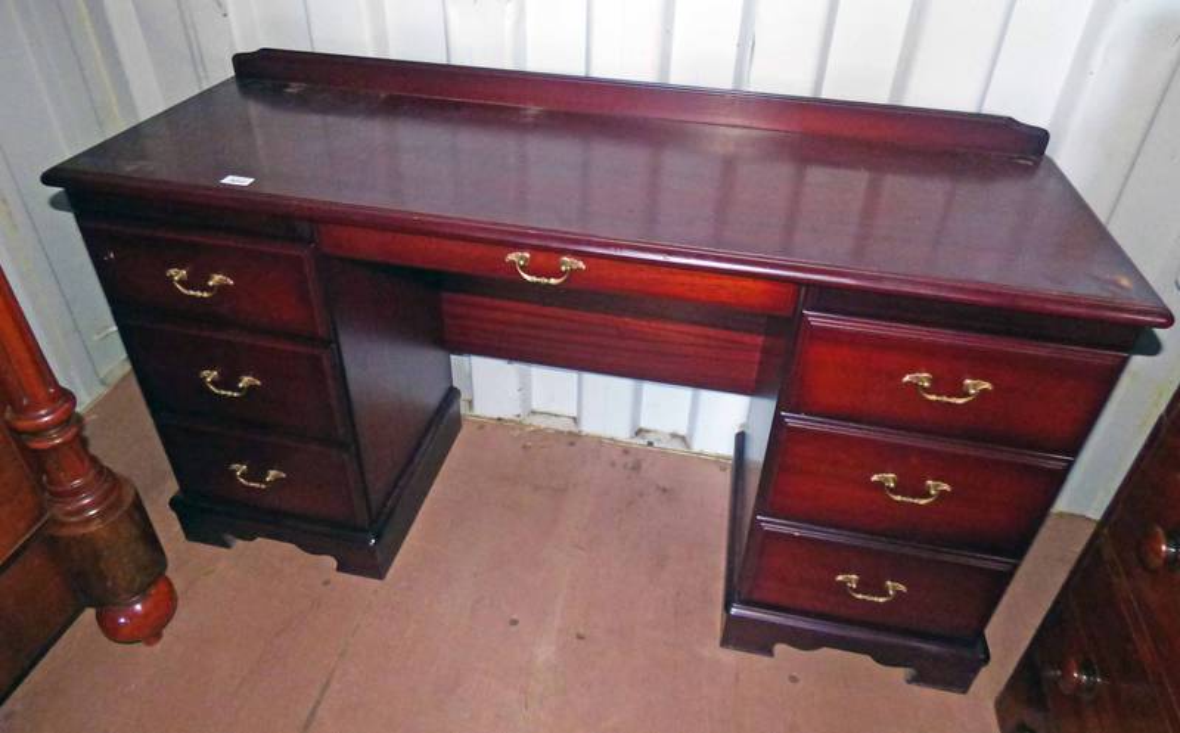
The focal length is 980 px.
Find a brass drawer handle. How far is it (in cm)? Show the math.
Pixel: (540, 279)
Endpoints: (505, 261), (584, 269)
Apparent size = √((584 - 505)² + (269 - 261)²) = 79 px
Actual size ≈ 9.9 cm
Distance = focal length × actual size / apparent size = 980 × 9.9 / 79 = 122.8 cm
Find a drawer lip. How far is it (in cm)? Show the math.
Pixel: (578, 280)
Endpoints: (317, 236), (800, 294)
Apparent size = √((800 - 317)² + (294 - 236)²) = 486 px
Actual size ≈ 61.0 cm
Distance = focal length × actual size / apparent size = 980 × 61.0 / 486 = 123.0 cm
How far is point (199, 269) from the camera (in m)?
1.350
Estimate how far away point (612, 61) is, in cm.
156.6
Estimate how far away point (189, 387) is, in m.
1.490
